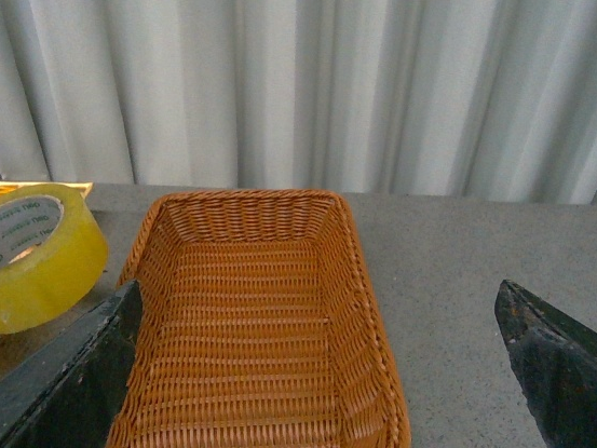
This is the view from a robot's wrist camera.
1. Suppose the tape gets flicked horizontally so it crosses the whole picture before leaving. Does it go right or left?
right
2. A card covers exactly one half of the image, right or left. Which half must it be if the tape is hidden?
left
